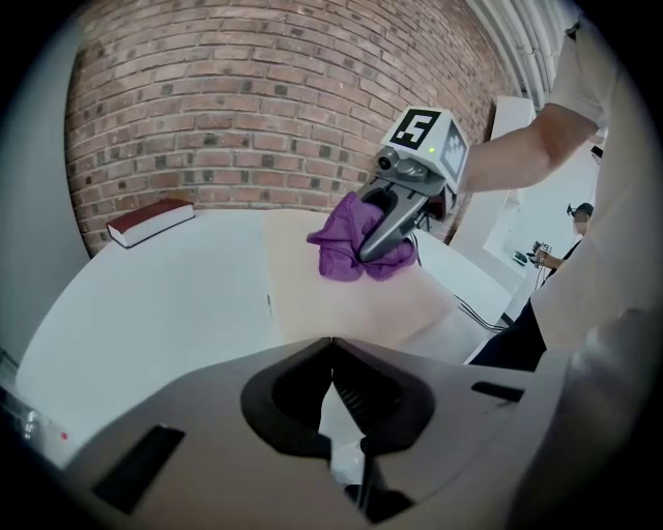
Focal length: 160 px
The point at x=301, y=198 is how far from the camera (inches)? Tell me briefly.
The z-distance from the camera to the point at x=301, y=198 is 23 inches.
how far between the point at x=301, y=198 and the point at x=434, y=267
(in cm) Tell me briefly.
The point at x=434, y=267 lies at a distance from the point at x=301, y=198 of about 53 centimeters.
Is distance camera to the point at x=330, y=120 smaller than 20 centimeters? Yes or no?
no
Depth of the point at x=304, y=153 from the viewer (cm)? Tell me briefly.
The point at x=304, y=153 appears at a camera distance of 49 centimeters.
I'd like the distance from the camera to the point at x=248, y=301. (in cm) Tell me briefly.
In camera coordinates, the point at x=248, y=301 has a depth of 20 centimeters.
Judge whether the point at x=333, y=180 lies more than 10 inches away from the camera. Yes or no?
yes
